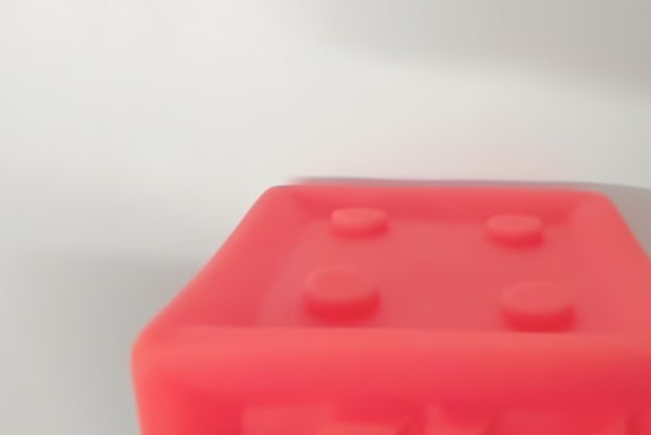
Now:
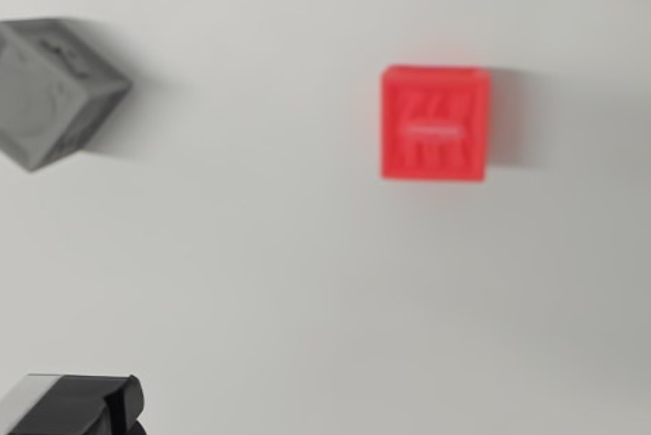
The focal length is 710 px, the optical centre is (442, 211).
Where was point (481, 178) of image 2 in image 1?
out of view
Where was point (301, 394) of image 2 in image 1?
out of view
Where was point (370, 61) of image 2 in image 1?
[208, 171]
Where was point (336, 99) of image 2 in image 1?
[104, 294]
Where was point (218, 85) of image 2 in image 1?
out of view
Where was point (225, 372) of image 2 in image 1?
out of view
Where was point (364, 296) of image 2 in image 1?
out of view
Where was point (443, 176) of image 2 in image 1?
out of view
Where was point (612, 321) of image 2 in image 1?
out of view
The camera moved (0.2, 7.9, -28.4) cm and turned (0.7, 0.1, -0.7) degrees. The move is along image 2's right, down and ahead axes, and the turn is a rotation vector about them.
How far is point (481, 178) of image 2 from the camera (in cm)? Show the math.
In image 1: out of view, so can't triangulate
Depth ≈ 36.4 cm
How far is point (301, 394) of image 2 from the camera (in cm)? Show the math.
In image 1: out of view, so can't triangulate
Depth ≈ 45.7 cm
